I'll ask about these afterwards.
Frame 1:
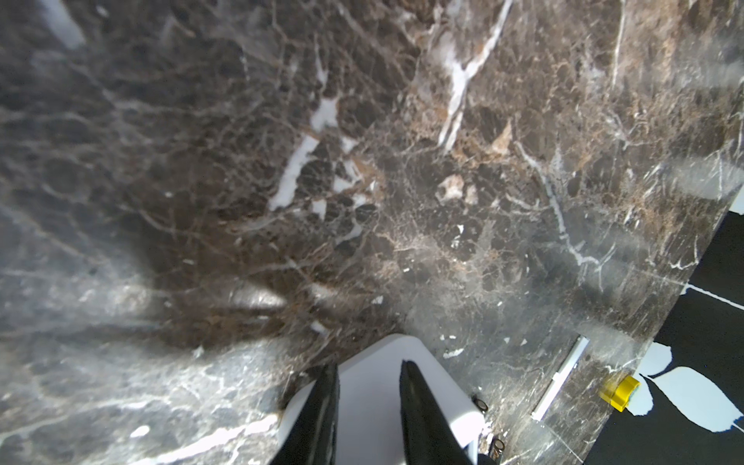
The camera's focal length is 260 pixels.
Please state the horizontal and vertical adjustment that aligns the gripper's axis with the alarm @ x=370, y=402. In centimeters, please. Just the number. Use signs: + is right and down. (0.2, 1.0)
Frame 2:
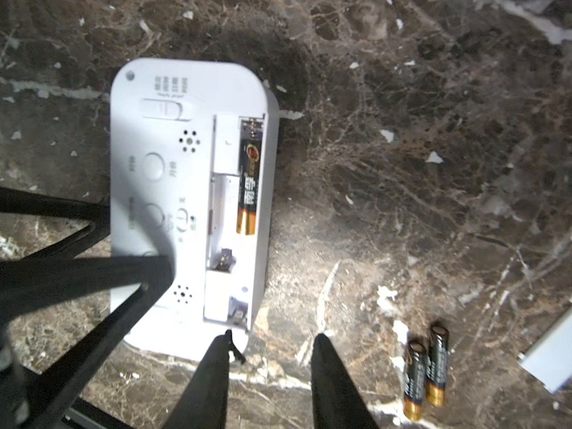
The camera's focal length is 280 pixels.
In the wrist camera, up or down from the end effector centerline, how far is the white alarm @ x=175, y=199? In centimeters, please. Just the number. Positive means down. -2.5
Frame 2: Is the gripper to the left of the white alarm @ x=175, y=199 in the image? Nope
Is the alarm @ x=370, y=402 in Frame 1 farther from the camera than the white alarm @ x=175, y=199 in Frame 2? Nope
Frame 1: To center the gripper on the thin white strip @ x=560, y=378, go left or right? right
